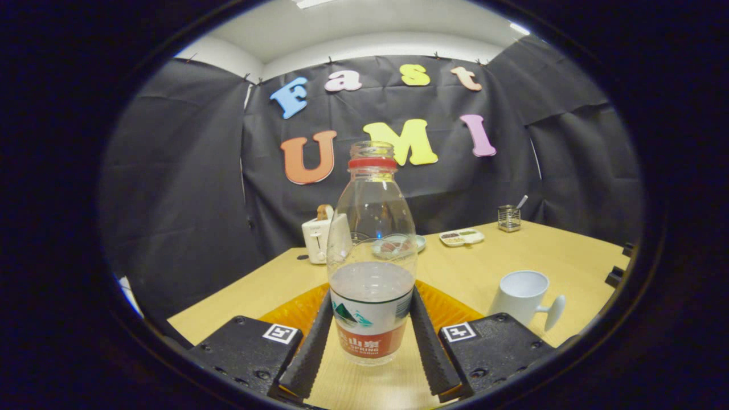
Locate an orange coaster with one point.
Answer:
[290, 313]

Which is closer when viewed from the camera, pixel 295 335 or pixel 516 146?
pixel 295 335

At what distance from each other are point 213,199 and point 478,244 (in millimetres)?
1164

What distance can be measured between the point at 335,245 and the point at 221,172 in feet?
3.219

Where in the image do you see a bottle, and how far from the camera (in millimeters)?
[372,256], 101 millimeters

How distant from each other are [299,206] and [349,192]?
32.88 inches

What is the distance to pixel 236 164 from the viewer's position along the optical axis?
0.788m

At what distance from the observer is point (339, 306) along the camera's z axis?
10.3 centimetres

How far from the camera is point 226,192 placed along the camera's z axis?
2.380 ft

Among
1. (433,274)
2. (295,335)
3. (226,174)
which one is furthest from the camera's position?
(226,174)

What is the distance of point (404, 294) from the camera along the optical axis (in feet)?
0.336

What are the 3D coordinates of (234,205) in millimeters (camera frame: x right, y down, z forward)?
(-709, -10, 772)

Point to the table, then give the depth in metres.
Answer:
[484, 267], 0.379 metres

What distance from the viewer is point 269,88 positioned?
86.2 cm

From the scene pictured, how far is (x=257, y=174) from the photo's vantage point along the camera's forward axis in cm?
84.4

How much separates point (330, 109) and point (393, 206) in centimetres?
100.2

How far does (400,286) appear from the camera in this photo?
0.102 meters

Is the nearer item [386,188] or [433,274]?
[386,188]

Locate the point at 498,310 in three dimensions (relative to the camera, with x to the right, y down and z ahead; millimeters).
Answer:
(159, 146, 147)

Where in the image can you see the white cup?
(521,296)

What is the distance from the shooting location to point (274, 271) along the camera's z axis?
546 millimetres
